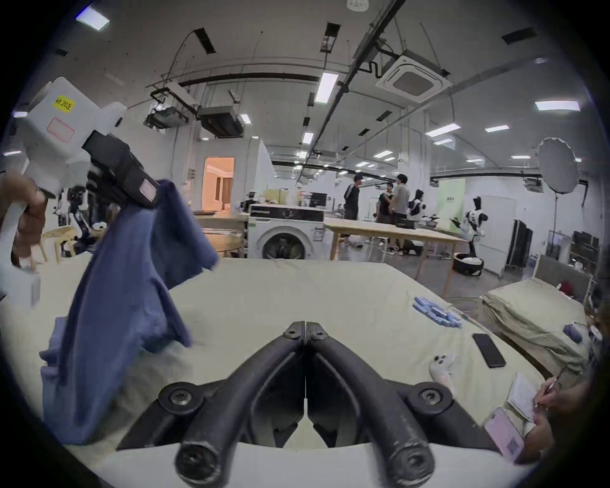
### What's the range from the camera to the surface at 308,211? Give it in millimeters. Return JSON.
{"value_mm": 1356}

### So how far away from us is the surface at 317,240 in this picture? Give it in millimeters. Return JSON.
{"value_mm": 1414}

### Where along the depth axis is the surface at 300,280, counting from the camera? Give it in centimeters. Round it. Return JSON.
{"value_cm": 73}

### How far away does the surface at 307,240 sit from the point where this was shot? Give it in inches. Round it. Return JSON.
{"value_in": 55}

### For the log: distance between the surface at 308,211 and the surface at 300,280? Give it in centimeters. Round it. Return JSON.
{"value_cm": 74}

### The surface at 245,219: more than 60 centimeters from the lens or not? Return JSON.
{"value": true}

